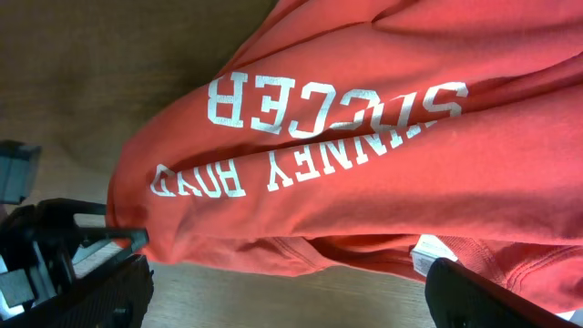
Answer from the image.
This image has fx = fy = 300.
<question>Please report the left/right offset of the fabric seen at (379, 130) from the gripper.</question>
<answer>right by 77 millimeters</answer>
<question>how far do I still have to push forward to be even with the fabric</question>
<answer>174 millimeters</answer>
